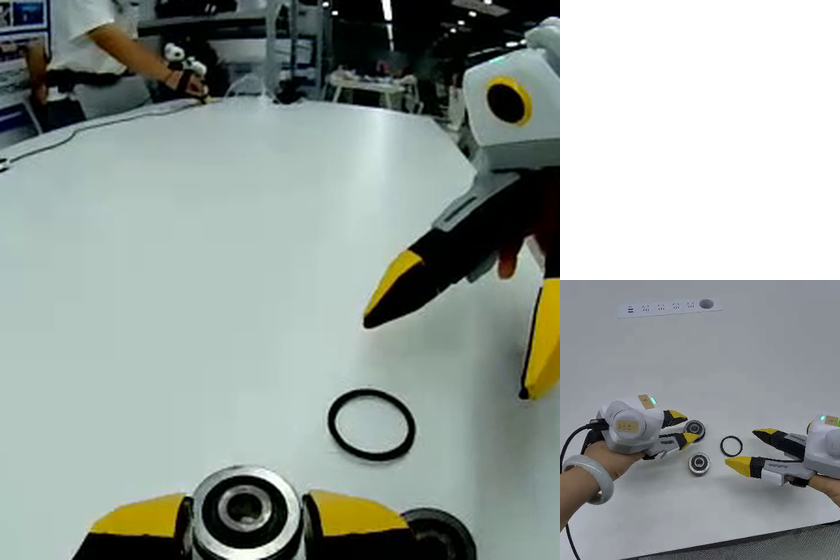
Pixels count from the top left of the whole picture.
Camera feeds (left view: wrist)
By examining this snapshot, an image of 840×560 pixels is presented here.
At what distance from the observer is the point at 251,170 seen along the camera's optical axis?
0.553 meters

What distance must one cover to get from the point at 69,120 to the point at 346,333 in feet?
4.747

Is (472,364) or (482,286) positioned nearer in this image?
(472,364)

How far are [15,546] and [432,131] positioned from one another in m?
1.240

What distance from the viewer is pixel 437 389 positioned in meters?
0.207

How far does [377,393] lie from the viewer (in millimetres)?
202

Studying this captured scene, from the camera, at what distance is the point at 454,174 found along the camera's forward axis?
0.631 m

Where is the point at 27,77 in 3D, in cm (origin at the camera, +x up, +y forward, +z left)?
(133.2, 188.3, 154.0)

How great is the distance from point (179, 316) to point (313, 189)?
0.291 meters

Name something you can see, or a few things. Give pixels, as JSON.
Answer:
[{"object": "person", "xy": [105, 11]}]

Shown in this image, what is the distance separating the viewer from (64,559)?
11.0cm

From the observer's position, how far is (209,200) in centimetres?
44.1

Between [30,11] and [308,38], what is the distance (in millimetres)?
2219

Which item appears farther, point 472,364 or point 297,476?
point 472,364

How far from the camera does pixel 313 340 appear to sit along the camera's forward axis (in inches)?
9.43

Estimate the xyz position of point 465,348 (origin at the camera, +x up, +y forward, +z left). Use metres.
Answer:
(-0.042, 0.239, -0.124)

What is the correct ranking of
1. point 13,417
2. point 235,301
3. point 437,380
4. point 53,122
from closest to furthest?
point 13,417
point 437,380
point 235,301
point 53,122

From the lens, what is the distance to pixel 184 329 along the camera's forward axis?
24.3 centimetres
